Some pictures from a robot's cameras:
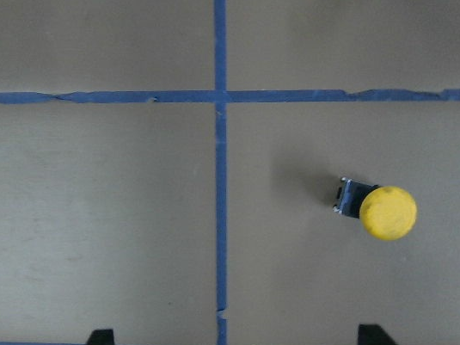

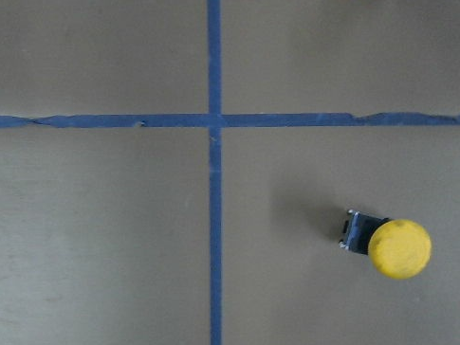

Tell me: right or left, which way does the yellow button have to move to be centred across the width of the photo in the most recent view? Left
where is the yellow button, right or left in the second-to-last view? Right
